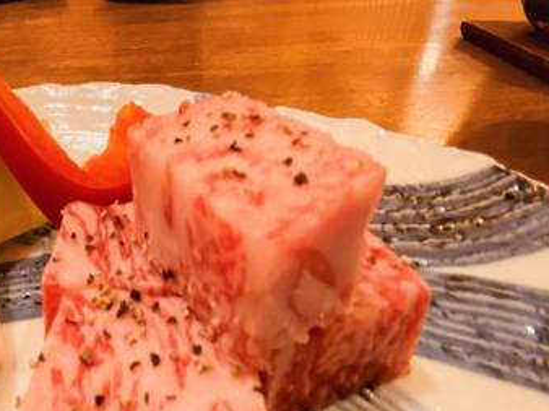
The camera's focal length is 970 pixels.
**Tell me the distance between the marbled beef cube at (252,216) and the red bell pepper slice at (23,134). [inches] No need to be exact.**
3 inches

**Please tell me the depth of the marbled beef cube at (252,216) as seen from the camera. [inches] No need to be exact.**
6 inches

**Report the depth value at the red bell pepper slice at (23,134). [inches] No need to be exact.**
9 inches

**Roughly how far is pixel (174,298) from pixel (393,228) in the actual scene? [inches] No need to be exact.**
3 inches

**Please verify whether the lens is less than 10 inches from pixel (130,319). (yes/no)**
yes

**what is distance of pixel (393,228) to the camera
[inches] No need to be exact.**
9 inches

